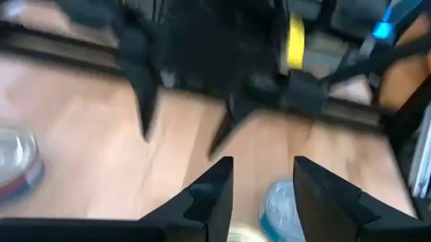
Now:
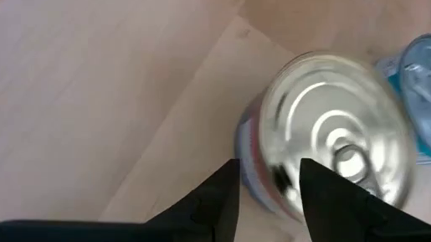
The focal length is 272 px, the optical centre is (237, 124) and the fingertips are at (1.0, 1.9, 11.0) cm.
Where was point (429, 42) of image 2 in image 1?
[279, 185]
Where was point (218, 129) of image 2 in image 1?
out of view
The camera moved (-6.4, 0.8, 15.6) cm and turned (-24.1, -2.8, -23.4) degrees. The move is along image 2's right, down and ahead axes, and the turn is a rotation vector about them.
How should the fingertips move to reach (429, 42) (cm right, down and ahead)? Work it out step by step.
Match in image 1: (279, 185)
Lens distortion: small
Corrected for the turn = (279, 185) rotated by (24.1, 2.8, 23.4) degrees = (287, 86)
Shift in x = 287 - 429 = -142 px
Pixels from centre = 287 - 237 = 50 px
Depth = (focal length * move right - pixels from centre * move ahead) / shift = (272 * (-6.4) - 50 * 15.6) / (-142) = (-1740.8 - 780) / (-142) = -2520.8 / (-142) = 17.8 cm
Right of the camera ~ 12.8 cm
Down from the camera ~ -5.4 cm
From the fingertips = (right, down, depth) - fingertips = (12.8, -5.4, 17.8) - (1.0, 1.9, 11.0) = (11.8, -7.3, 6.8) cm
Between the fingers? no
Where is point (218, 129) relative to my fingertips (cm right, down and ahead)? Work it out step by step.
Match in image 1: out of view, so can't triangulate
Estimated depth ~ 14.9 cm
Right of the camera = (x - centre x) * depth / focal length = (218 - 237) * 14.9 / 272 = -1.0 cm
Down from the camera = (y - centre y) * depth / focal length = (129 - 124) * 14.9 / 272 = 0.3 cm
From the fingertips = (right, down, depth) - fingertips = (-1.0, 0.3, 14.9) - (1.0, 1.9, 11.0) = (-2.0, -1.6, 3.9) cm
Between the fingers? no
